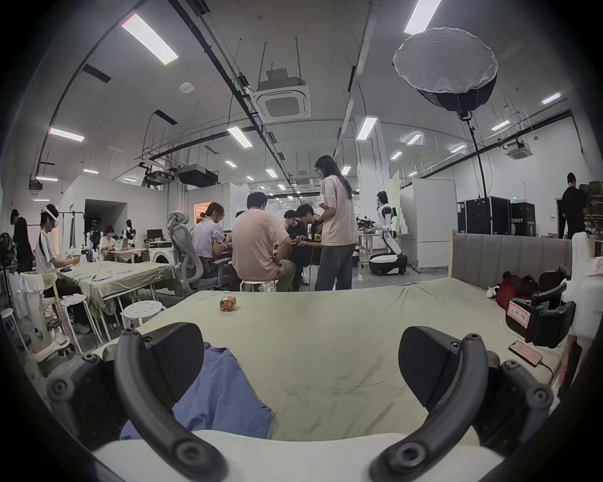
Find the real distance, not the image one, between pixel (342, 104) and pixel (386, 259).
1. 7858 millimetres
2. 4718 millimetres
2.

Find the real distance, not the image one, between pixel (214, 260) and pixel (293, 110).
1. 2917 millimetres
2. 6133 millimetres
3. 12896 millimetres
1.

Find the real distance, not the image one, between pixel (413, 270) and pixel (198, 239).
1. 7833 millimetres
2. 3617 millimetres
2.

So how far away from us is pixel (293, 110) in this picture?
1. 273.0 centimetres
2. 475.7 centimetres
1.

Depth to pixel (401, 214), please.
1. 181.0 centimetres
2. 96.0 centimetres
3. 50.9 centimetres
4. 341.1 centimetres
4.

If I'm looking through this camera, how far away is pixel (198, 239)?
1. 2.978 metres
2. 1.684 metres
2.

